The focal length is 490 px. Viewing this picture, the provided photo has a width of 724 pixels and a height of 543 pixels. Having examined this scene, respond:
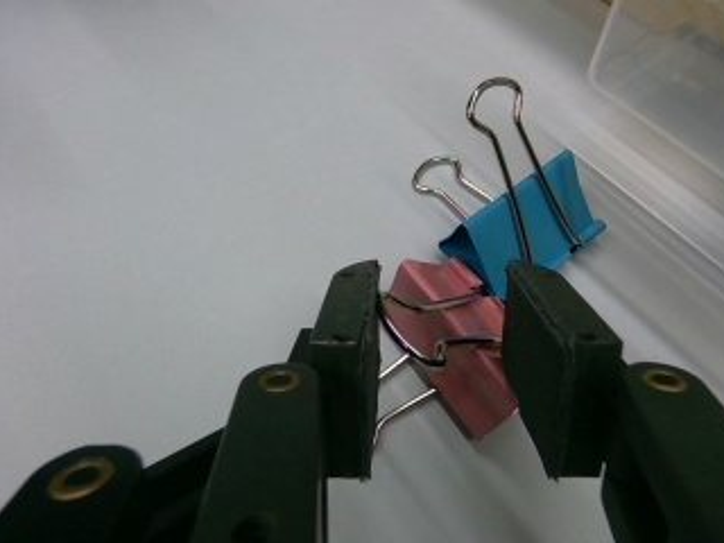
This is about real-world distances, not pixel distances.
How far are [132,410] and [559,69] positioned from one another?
18.2 centimetres

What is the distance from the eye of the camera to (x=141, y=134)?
0.174 metres

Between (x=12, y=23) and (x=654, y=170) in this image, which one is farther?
(x=12, y=23)

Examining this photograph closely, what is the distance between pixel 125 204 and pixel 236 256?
0.138 feet

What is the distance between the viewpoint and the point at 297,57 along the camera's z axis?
19.3 cm

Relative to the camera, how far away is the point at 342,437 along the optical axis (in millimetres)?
73

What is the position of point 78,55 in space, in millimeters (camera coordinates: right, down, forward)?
(-109, -84, 199)

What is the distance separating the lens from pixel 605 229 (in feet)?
0.473

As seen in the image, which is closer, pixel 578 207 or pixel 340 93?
pixel 578 207

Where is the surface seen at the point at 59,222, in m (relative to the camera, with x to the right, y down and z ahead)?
(-0.091, -0.015, 0.156)

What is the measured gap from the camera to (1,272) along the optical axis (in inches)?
5.83

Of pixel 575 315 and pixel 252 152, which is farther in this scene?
pixel 252 152

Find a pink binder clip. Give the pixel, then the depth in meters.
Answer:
[455, 345], 0.112 meters

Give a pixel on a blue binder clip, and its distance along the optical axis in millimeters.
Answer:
(523, 227), 126 millimeters

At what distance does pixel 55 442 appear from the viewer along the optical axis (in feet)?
0.400

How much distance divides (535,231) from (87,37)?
19.2 cm

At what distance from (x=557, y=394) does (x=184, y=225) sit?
0.122m

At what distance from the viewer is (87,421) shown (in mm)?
124

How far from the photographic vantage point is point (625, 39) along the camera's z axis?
0.190 m
